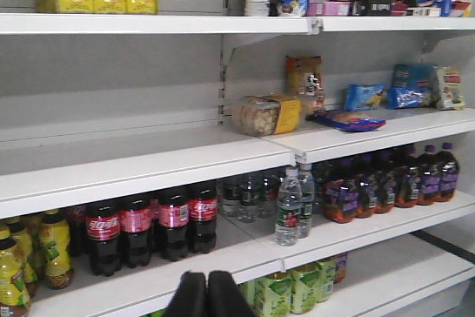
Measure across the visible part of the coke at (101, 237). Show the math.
Real span ≈ 6.8 cm
Opposite edges: (88, 238), (118, 237)
Span in the image = √((118 - 88)² + (238 - 237)²) = 30 px
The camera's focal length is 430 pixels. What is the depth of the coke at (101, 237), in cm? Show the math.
Depth = focal length × real span / span in the image = 430 × 6.8 / 30 = 97.5 cm
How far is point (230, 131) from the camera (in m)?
1.218
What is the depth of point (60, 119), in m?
1.084
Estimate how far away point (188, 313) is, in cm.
9.1
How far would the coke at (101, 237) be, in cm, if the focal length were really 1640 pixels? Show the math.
Depth = focal length × real span / span in the image = 1640 × 6.8 / 30 = 371.7 cm
